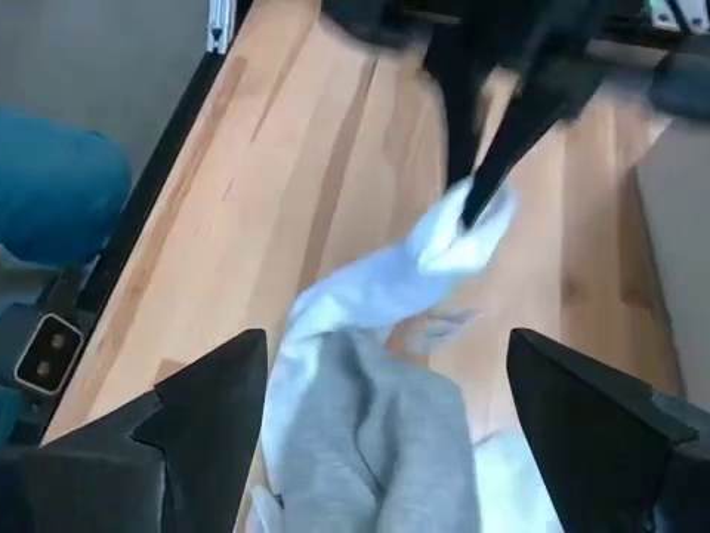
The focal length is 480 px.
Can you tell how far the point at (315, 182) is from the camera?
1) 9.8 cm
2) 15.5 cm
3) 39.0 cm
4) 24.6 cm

3

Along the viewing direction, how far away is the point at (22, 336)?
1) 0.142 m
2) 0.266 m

2

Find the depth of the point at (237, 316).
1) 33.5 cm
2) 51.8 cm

1

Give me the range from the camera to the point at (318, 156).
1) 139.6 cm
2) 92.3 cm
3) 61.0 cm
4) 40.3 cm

4

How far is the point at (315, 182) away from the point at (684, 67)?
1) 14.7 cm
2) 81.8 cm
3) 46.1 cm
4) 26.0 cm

4

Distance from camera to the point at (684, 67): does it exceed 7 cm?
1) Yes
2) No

1

